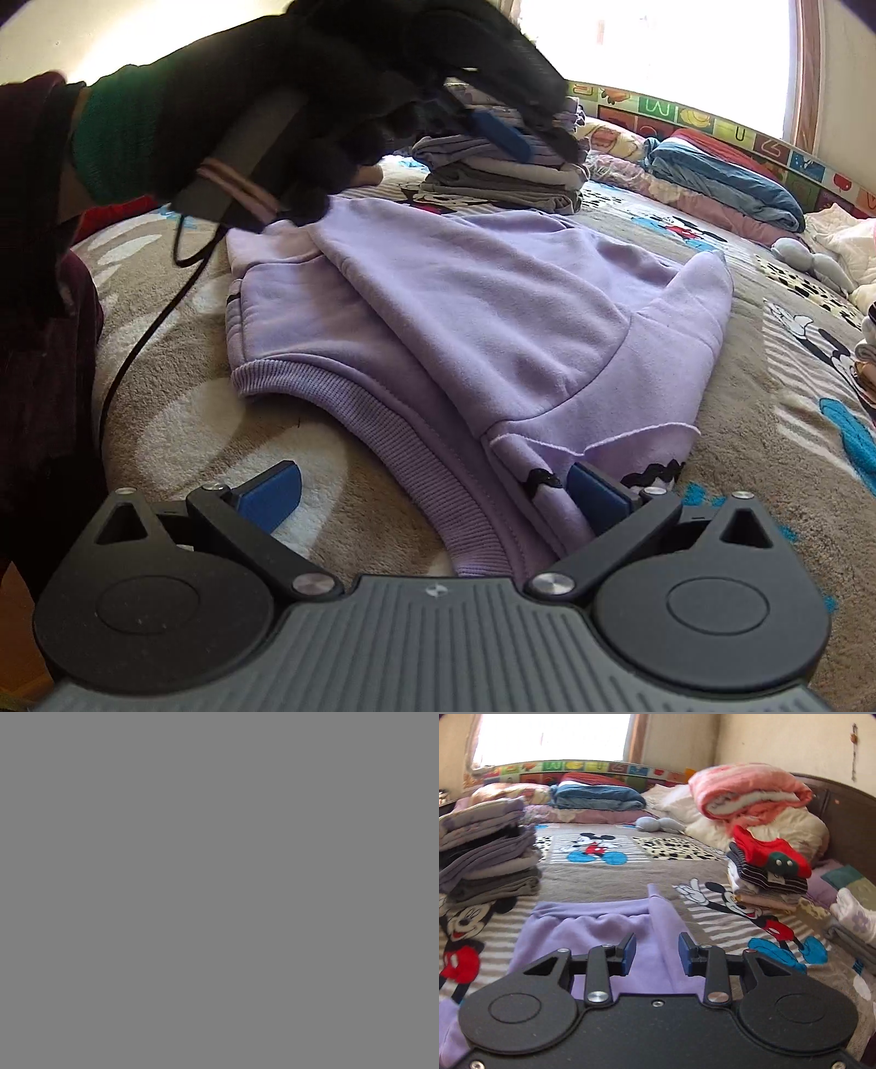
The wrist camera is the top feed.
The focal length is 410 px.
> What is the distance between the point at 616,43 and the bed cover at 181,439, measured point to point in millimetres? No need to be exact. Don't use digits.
Two thousand ninety-two millimetres
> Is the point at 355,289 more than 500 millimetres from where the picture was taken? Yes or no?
No
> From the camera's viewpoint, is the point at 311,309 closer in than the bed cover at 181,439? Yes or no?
No
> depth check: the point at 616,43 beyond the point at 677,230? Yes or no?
Yes
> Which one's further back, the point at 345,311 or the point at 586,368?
The point at 345,311
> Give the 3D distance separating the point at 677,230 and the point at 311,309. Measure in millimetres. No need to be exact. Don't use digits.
Seven hundred forty millimetres
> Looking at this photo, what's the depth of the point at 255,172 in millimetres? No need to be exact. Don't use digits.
One hundred eleven millimetres
